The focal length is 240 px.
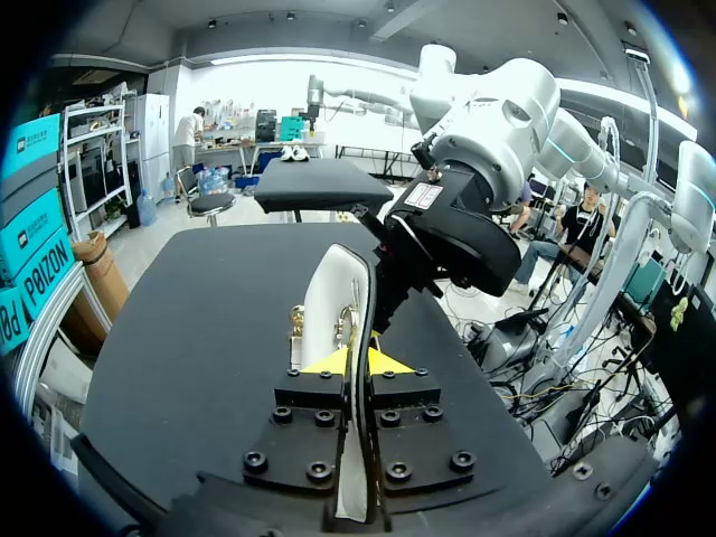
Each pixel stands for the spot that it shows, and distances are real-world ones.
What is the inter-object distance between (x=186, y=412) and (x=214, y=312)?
0.652 ft

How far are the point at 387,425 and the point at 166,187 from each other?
4.661 m

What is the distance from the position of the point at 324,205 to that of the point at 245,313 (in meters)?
0.790

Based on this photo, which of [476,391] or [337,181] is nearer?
[476,391]

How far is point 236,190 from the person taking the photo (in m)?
3.535

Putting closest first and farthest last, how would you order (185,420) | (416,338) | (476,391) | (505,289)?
(505,289) → (185,420) → (476,391) → (416,338)

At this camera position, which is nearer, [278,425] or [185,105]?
[278,425]

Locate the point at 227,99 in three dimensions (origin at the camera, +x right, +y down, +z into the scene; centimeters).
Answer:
(-267.1, -341.2, 341.3)

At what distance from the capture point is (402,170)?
4.744 m

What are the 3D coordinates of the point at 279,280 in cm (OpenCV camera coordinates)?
(-16.4, 3.1, 47.5)

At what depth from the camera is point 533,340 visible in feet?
3.068

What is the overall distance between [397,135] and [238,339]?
495.8cm

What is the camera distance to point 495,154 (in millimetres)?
152

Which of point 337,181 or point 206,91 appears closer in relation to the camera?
point 337,181

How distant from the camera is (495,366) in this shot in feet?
3.094

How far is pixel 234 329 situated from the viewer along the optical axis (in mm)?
348

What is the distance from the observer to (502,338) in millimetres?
947

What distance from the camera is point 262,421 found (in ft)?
0.753

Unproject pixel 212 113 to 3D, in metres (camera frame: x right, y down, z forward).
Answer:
(-3.037, -3.160, 3.475)

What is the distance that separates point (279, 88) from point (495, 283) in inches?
205.21

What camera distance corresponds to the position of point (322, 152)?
4160 mm

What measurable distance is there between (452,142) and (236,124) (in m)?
5.189

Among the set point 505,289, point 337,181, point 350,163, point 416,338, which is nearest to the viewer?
point 505,289
